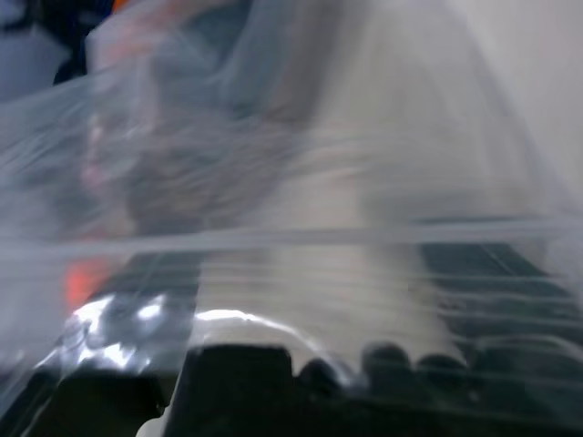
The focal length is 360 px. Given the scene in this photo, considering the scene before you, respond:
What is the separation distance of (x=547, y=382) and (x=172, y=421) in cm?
4.8

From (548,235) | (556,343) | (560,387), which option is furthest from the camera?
(548,235)

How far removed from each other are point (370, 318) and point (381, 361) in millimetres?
66

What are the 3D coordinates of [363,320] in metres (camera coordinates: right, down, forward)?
(0.024, 0.032, 0.112)

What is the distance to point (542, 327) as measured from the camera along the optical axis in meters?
0.093

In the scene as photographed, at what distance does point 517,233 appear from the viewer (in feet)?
0.337

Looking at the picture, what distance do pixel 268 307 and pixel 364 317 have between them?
0.033m

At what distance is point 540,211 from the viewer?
0.332 ft

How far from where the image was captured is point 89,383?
5.0 cm

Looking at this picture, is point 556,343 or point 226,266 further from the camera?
point 226,266

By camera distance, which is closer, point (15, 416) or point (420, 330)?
point (15, 416)

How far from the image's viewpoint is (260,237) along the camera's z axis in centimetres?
13.6

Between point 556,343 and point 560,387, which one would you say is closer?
point 560,387

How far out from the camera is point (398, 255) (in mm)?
114

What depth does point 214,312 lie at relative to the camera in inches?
5.05

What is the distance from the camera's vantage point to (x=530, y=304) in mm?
97

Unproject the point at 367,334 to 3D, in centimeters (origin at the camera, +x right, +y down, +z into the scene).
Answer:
(2.5, 3.6, 11.0)

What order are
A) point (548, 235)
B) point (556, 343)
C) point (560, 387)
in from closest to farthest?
point (560, 387)
point (556, 343)
point (548, 235)

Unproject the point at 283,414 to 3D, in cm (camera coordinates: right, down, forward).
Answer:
(0.0, 2.7, 4.9)

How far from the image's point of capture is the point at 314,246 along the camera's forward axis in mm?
127

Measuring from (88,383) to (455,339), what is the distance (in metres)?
0.086

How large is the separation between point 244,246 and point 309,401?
0.292ft

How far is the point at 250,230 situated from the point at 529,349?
9.5cm
